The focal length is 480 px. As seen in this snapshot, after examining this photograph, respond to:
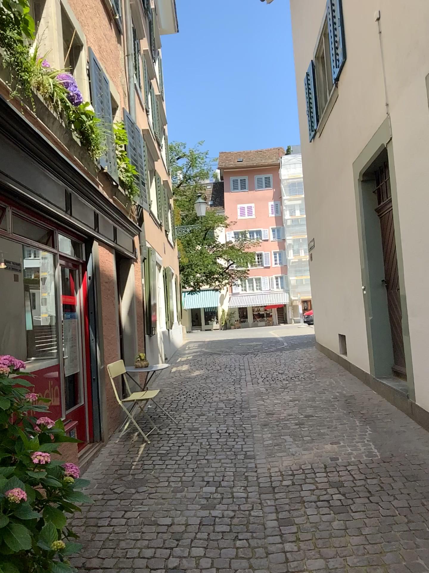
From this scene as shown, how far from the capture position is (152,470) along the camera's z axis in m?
4.05

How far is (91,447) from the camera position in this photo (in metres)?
4.57

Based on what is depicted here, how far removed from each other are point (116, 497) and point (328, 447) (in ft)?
6.34

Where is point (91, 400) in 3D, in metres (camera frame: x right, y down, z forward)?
(-1.25, 1.17, 4.83)

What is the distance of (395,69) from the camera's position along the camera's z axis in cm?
465

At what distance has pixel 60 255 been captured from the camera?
421cm

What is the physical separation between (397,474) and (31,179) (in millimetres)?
3496

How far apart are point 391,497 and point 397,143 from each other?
331cm

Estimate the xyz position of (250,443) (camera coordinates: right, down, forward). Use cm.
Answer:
(34, 154, 463)

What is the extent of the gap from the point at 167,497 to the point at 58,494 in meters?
1.61

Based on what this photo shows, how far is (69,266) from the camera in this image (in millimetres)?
4414

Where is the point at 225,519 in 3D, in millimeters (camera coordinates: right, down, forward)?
(68, 1548, 3154)

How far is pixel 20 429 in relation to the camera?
2.01 metres

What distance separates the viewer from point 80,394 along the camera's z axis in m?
4.71

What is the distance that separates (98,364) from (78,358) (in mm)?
395

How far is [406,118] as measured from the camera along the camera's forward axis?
179 inches

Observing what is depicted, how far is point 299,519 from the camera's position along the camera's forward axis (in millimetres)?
3082
